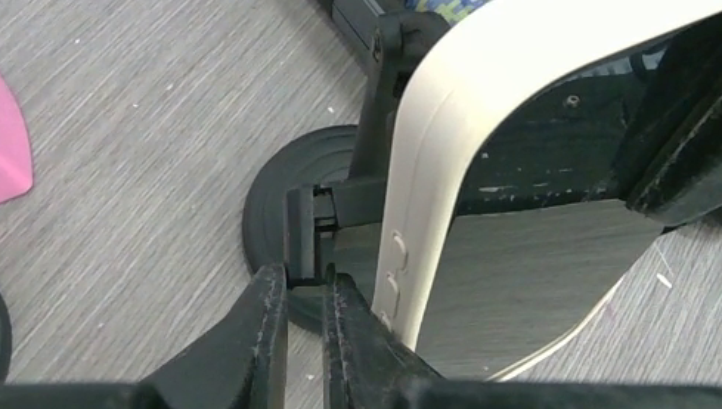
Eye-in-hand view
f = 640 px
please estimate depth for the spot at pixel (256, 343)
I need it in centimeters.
9.6 centimeters
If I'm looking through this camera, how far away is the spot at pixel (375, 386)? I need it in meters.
0.080 meters
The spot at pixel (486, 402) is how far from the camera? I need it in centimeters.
3.4 centimeters
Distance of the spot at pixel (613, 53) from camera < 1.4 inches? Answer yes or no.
No
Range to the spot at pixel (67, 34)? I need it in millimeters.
360 millimeters
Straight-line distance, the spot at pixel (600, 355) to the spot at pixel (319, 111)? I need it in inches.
7.5 inches
